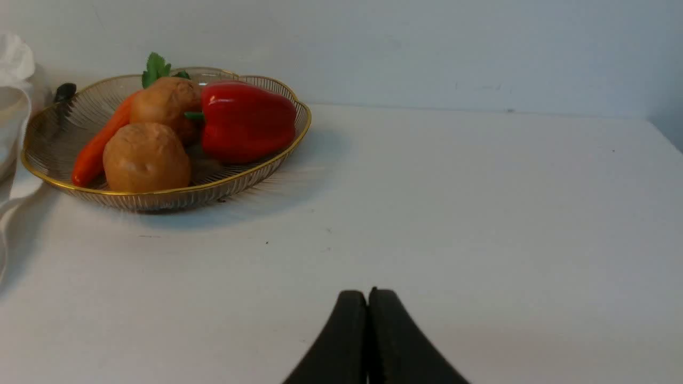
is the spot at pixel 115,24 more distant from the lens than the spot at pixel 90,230 yes
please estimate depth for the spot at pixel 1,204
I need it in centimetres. about 35.4 centimeters
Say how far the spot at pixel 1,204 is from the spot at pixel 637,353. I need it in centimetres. about 44.4 centimeters
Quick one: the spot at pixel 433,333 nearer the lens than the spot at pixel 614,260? yes
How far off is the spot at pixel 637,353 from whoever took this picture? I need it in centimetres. about 29.9 centimeters
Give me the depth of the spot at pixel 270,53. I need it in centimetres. about 54.9 centimeters
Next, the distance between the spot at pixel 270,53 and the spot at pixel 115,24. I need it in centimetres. about 17.6 centimeters
